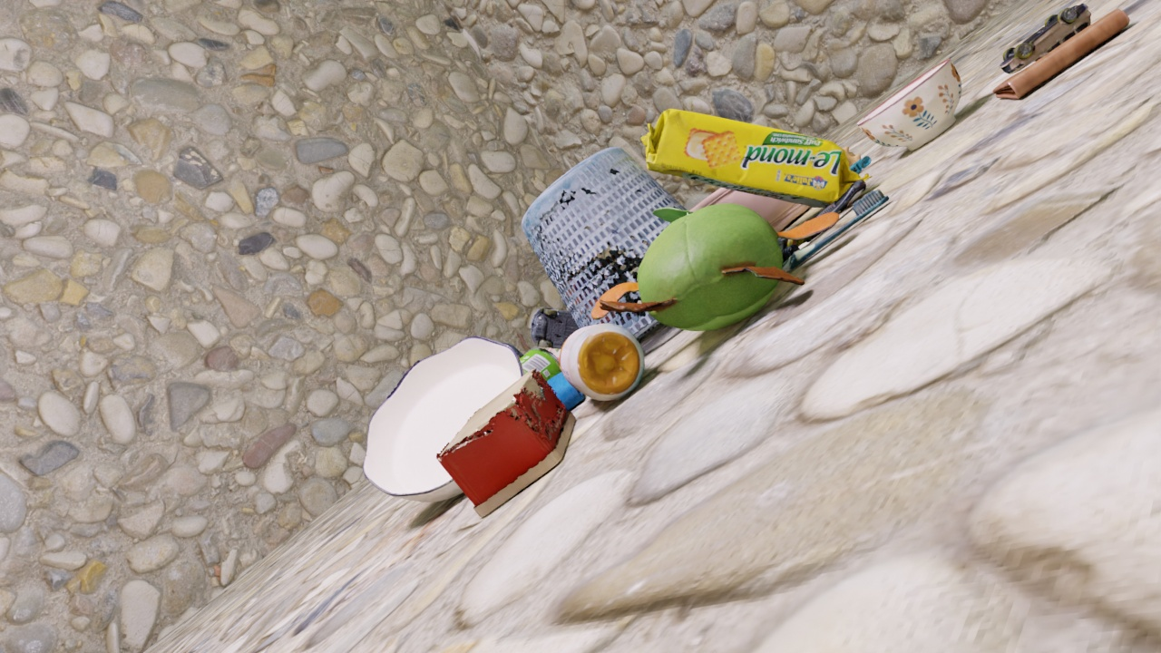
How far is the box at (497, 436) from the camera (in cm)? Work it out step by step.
Edge pixels: (456, 484), (563, 403)
Real size ≈ 11.7 cm
Size in pixels = √((563 - 456)² + (484 - 403)²) = 134 px
Focal length ≈ 830 px
Depth = focal length · real size / size in pixels = 830 · 11.7 / 134 = 72.5 cm
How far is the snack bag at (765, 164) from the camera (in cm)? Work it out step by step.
Edge pixels: (644, 135), (859, 181)
Real size ≈ 24.6 cm
Size in pixels = √((859 - 644)² + (181 - 135)²) = 220 px
Depth = focal length · real size / size in pixels = 830 · 24.6 / 220 = 92.8 cm
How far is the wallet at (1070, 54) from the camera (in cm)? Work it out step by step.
Edge pixels: (999, 98), (1127, 15)
Real size ≈ 14.1 cm
Size in pixels = √((1127 - 999)² + (98 - 15)²) = 153 px
Depth = focal length · real size / size in pixels = 830 · 14.1 / 153 = 76.5 cm
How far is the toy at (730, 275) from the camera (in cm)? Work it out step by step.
Edge pixels: (592, 316), (837, 214)
Real size ≈ 22.5 cm
Size in pixels = √((837 - 592)² + (316 - 214)²) = 265 px
Depth = focal length · real size / size in pixels = 830 · 22.5 / 265 = 70.5 cm
